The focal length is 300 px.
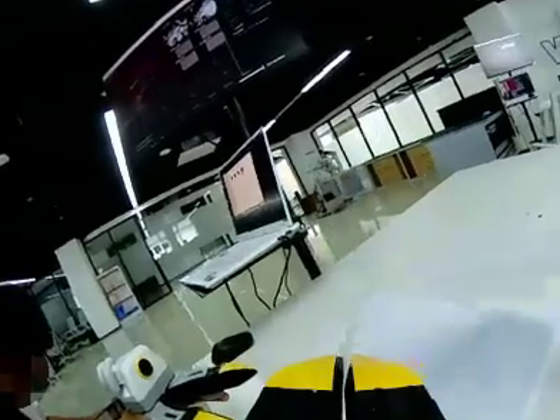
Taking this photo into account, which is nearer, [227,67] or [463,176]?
[227,67]

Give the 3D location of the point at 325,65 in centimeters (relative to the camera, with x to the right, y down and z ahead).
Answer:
(63.8, -236.9, 447.8)

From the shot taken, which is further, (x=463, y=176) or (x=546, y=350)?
(x=463, y=176)

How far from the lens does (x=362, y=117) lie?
223.45 inches

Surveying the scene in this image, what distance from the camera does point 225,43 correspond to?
0.68 m

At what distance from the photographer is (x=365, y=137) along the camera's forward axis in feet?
19.21

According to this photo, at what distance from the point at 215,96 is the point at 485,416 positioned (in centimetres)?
80.7

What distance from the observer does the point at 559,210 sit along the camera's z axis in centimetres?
36.9

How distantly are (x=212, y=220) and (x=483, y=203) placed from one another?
595.4 centimetres

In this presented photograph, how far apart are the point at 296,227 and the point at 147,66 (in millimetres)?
639

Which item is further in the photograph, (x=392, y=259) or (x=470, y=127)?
(x=470, y=127)

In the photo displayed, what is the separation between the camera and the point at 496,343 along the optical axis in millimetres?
226

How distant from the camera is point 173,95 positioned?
759 mm

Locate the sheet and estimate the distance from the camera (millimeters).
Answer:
(462, 352), 249 millimeters

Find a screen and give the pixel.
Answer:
(247, 187)

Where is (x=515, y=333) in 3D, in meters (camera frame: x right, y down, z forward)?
(0.237, 0.129, 0.221)

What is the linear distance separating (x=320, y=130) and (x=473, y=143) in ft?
10.37

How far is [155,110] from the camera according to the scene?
790mm

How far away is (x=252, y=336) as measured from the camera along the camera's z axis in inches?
22.30
